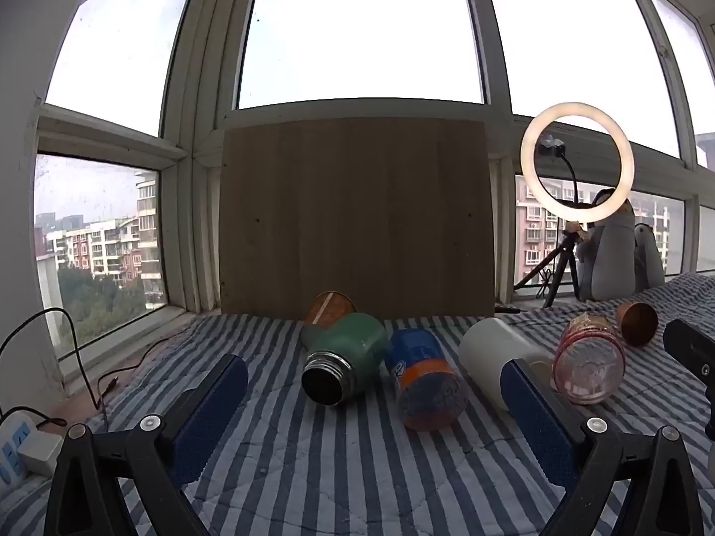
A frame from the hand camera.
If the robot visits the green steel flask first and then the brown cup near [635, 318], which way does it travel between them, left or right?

right

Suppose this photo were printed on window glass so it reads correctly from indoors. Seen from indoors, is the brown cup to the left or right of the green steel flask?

right

